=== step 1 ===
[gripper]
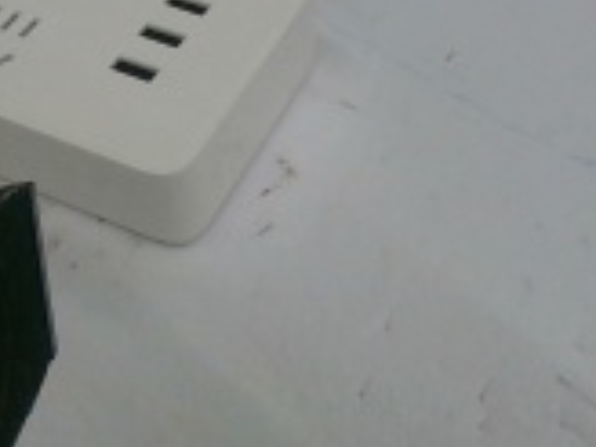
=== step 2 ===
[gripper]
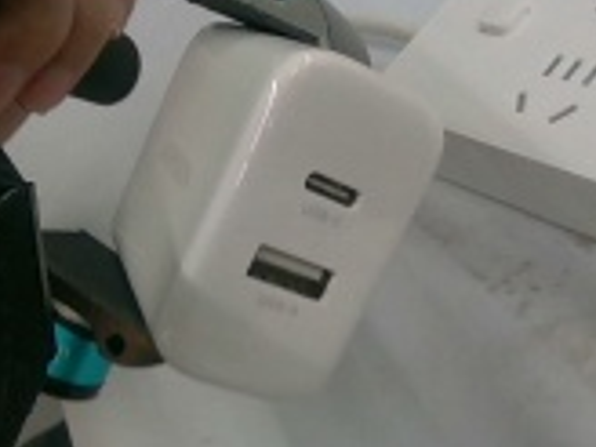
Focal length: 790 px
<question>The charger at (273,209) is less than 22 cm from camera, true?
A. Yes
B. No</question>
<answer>A</answer>
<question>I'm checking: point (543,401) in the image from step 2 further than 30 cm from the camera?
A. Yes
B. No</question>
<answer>B</answer>
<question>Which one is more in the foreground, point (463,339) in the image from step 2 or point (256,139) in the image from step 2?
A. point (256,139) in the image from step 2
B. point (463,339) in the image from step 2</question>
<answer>A</answer>
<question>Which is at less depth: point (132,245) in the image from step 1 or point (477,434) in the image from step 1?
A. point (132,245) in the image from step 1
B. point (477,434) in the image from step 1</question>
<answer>B</answer>
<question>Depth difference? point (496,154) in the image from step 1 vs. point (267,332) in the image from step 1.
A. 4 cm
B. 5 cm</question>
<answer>A</answer>
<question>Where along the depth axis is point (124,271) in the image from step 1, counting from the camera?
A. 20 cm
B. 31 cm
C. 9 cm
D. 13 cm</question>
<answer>A</answer>
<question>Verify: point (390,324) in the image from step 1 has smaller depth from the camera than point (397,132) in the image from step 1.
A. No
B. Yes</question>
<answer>B</answer>
